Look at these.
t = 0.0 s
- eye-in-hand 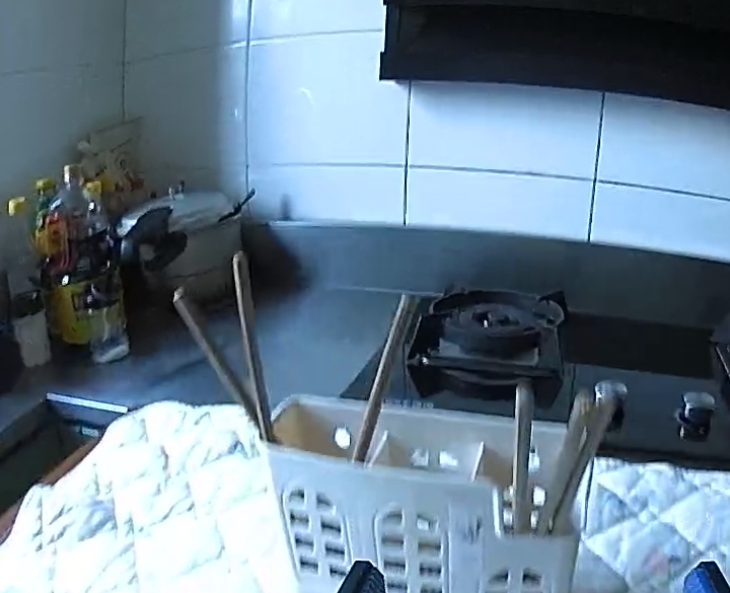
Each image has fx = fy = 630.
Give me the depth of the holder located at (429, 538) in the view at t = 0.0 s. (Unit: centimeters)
Estimated at 33.2 centimetres.
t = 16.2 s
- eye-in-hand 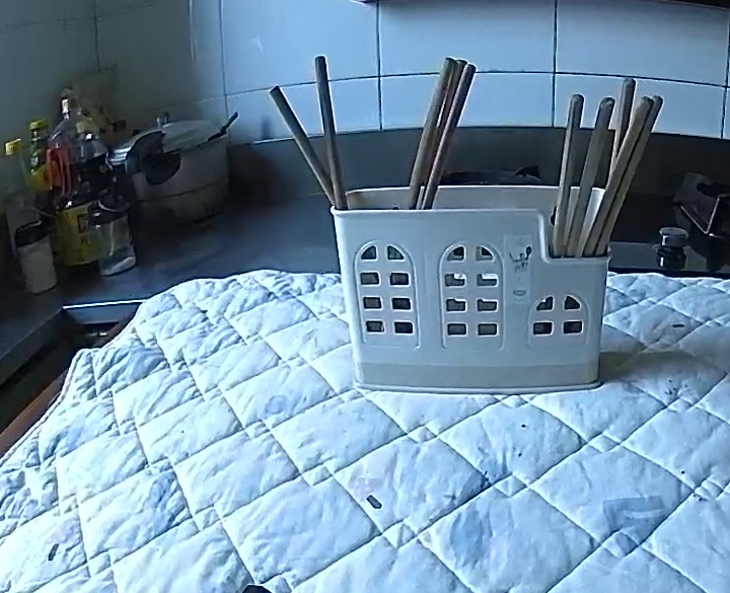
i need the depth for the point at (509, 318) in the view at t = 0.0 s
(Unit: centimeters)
Depth: 86.4 centimetres.
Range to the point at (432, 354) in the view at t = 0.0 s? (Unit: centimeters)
83.2 centimetres.
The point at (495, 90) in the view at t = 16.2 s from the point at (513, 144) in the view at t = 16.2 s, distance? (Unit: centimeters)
Around 11.2 centimetres, point to point.
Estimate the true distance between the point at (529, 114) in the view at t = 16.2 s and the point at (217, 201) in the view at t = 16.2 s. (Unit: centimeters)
I get 60.9 centimetres.
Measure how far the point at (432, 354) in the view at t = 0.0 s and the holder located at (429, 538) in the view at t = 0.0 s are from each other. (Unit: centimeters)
They're about 50.6 centimetres apart.
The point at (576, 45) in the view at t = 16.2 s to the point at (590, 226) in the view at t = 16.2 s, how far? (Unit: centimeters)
Estimated: 81.9 centimetres.
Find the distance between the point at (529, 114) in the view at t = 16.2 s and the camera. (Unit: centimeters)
About 113.0 centimetres from the camera.
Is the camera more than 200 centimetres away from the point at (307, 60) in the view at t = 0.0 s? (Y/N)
N
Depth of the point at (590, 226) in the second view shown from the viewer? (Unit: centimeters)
39.4 centimetres, roughly.
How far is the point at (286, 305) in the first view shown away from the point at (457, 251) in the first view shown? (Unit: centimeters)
Roughly 31.2 centimetres in a straight line.
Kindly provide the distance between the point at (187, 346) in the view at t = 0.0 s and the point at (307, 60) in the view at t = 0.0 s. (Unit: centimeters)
I get 55.4 centimetres.
